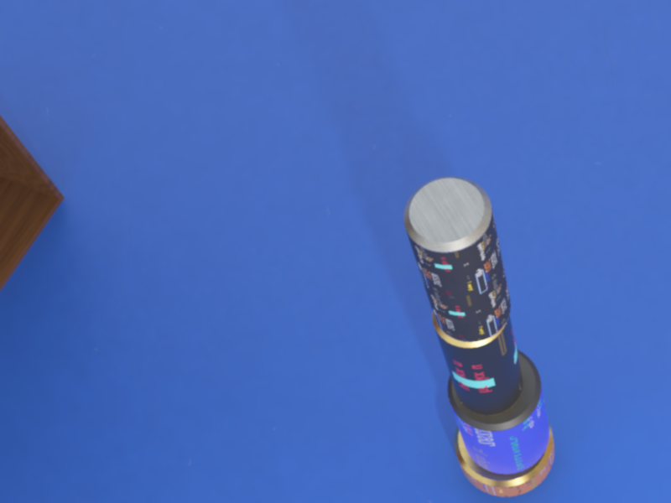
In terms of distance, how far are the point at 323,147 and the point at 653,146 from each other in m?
0.34

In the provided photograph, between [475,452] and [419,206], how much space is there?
34.1 centimetres

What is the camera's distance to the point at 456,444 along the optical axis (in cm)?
103.4

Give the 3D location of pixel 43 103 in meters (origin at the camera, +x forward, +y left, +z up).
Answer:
(1.383, 0.341, 0.173)

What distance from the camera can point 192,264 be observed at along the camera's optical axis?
1.23 m

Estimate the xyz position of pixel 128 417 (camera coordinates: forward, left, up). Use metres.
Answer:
(1.156, 0.201, -0.161)

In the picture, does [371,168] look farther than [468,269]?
Yes

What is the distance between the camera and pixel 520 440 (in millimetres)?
946

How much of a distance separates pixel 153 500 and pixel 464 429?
0.33 m

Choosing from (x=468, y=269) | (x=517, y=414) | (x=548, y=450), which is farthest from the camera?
(x=548, y=450)

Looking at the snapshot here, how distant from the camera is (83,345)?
1.21 metres

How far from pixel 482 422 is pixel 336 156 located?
42.3cm

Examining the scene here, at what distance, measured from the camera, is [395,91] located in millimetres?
1280

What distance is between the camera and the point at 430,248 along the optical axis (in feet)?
2.30

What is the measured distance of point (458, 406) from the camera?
3.057 feet

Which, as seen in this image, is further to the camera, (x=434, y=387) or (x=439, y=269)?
(x=434, y=387)

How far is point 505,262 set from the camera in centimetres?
114.9
